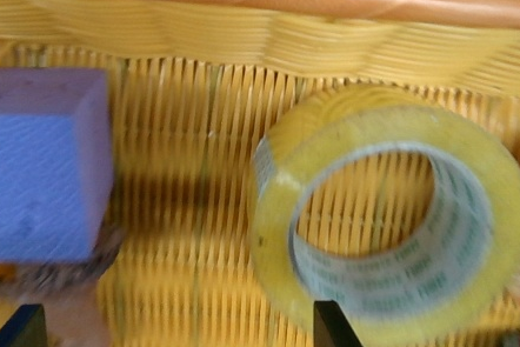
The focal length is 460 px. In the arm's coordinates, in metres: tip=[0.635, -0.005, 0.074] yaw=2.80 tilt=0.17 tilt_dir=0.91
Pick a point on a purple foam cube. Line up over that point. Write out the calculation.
Purple foam cube: pixel (8, 162)
Spot straight below the gripper: (196, 220)
Error right in the picture ≈ -0.062 m
Error up in the picture ≈ 0.052 m
Picture right, in the arm's axes = (cos(yaw), sin(yaw)) = (cos(2.80), sin(2.80)) = (-0.942, 0.335)
Picture up, in the arm's axes = (-sin(yaw), cos(yaw)) = (-0.335, -0.942)
Move = error right × picture right + error up × picture up = -0.062 × (-0.942, 0.335) + 0.052 × (-0.335, -0.942) = (0.041, -0.070) m
Target = tip + move = (0.635, -0.005) + (0.041, -0.070) = (0.676, -0.075) m
Distance to move = √(0.041² + (-0.070)²) = 0.081 m
Lined up to begin with (within 0.02 m)? 0.081 ≥ 0.02, so no
